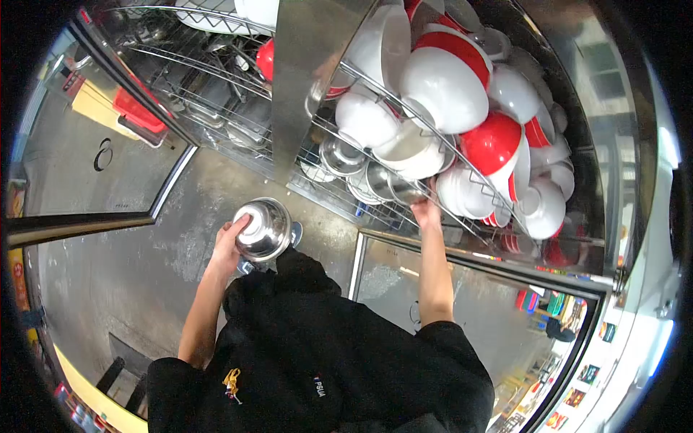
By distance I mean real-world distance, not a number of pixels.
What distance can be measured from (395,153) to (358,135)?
0.410ft

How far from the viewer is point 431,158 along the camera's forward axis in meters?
0.37

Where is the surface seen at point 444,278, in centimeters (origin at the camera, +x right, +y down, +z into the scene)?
(22.2, 13.5, 46.3)

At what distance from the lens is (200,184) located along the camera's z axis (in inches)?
46.78

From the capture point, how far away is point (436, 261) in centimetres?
50.1

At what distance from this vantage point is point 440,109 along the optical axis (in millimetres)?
208

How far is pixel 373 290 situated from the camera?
5.283 ft

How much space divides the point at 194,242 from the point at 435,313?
1394mm

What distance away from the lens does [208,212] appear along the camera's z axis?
1.22m

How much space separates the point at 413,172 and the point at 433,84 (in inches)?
8.18

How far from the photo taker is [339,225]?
1.48 meters

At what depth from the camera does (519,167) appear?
0.930 feet

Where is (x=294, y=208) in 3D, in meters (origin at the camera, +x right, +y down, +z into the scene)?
(-0.363, -0.075, 1.482)

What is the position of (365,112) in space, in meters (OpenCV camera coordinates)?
(0.029, -0.172, 0.326)

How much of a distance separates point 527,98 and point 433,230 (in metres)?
0.40

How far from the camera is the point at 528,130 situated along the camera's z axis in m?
0.25

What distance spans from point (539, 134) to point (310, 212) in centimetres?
134.3
